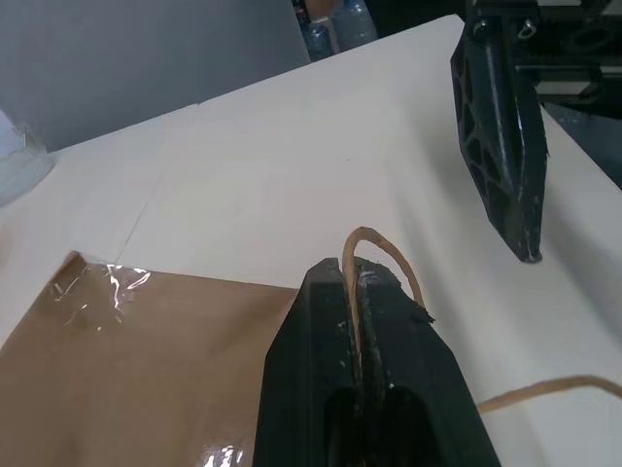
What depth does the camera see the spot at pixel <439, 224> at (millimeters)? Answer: 246
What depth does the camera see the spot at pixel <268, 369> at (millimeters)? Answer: 64
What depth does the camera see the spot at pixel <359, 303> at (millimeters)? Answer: 74
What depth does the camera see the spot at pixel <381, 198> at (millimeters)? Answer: 282
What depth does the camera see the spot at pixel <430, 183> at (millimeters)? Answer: 277
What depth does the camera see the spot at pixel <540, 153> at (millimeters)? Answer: 102
